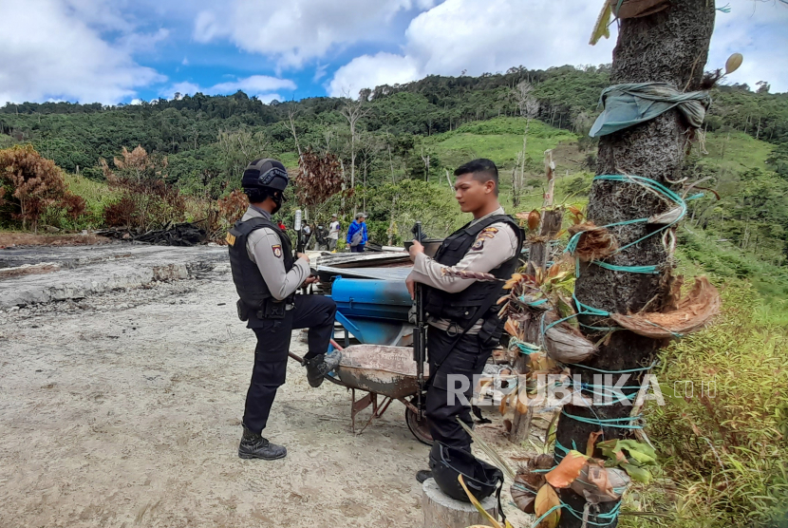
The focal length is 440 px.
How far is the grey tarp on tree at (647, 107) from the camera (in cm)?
125.7
